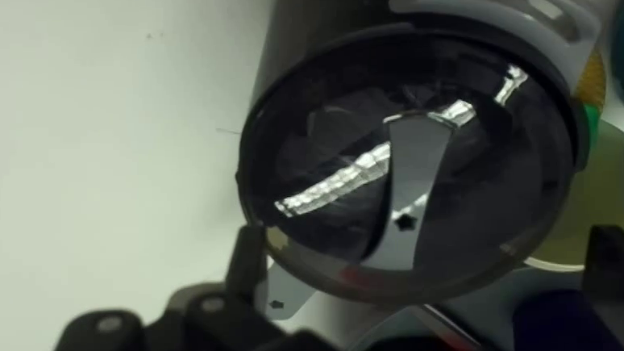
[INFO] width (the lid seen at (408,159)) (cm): 10.7
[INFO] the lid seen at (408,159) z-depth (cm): 17.9
